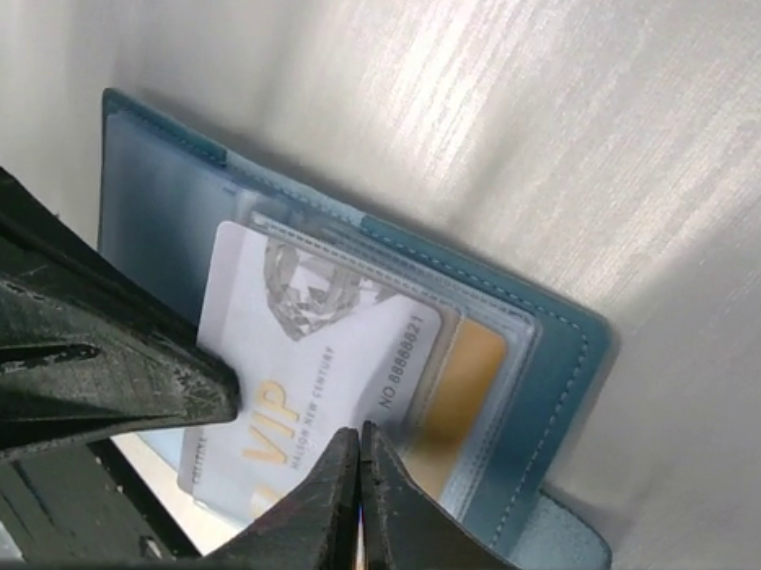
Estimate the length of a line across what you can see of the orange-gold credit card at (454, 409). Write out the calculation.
True size ≈ 1.1 cm
Edges: (431, 399), (475, 418)
Apparent size = √((475 − 431)² + (418 − 399)²) = 48 px
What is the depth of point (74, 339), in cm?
14.8
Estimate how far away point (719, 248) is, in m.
0.10
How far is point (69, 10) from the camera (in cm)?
19.7
